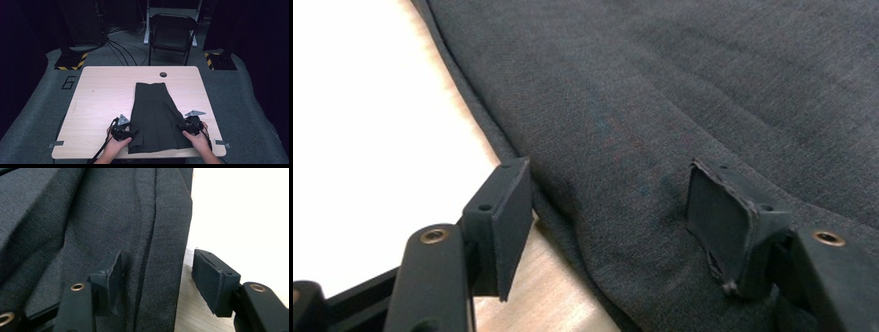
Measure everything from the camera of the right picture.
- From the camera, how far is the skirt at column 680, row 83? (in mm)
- I'd say 152 mm.
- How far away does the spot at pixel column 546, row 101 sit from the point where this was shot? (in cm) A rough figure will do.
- 13 cm or so.
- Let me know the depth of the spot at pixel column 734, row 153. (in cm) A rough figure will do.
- Its depth is about 12 cm.
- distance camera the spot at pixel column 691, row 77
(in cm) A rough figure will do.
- The depth is 16 cm.
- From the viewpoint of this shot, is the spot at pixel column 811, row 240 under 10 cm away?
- Yep
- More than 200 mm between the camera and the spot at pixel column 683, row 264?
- Nope
